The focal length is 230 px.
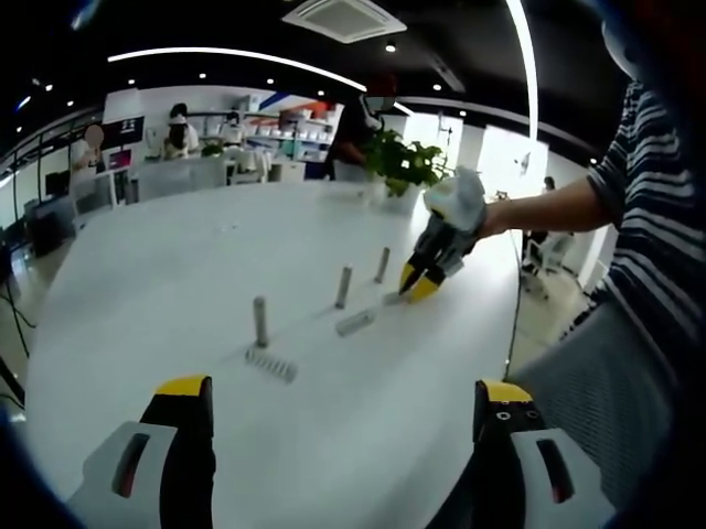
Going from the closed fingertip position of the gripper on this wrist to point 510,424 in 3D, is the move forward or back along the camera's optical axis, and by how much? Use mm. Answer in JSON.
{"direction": "back", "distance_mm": 58}

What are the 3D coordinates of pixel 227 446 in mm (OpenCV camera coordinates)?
(-93, 132, 124)

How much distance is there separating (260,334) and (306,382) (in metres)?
0.066

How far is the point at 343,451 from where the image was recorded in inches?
5.62

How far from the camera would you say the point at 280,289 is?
32.2 cm

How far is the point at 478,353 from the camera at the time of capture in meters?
0.259

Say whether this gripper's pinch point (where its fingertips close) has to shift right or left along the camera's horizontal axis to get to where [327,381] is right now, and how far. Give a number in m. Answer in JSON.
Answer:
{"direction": "left", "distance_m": 0.025}

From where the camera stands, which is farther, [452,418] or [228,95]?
[228,95]

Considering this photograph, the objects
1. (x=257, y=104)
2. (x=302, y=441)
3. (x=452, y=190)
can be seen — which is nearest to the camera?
(x=302, y=441)

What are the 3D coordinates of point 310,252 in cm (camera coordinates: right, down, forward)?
(-7.5, -4.0, 44.0)

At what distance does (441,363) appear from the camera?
240mm

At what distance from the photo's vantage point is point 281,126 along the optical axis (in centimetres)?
315.5

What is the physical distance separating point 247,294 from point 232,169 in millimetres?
2650

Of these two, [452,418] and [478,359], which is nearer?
[452,418]

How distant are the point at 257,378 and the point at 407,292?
25.9 cm

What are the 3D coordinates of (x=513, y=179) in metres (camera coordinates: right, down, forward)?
(3.235, -1.881, 3.508)

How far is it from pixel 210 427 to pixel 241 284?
10.65 inches

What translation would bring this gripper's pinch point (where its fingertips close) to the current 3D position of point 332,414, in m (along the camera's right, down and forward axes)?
(-0.018, 0.061, 0.057)

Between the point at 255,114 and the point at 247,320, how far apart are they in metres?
5.059

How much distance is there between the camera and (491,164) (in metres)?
3.755

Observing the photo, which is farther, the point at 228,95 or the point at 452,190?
the point at 228,95

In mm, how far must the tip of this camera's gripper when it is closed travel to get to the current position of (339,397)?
91

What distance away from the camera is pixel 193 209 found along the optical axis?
604mm

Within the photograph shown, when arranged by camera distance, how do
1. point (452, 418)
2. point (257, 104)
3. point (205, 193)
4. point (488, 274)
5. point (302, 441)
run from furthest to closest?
point (257, 104), point (205, 193), point (488, 274), point (452, 418), point (302, 441)

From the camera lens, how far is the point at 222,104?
3.186 metres

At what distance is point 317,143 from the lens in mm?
4363

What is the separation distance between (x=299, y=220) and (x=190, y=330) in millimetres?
444
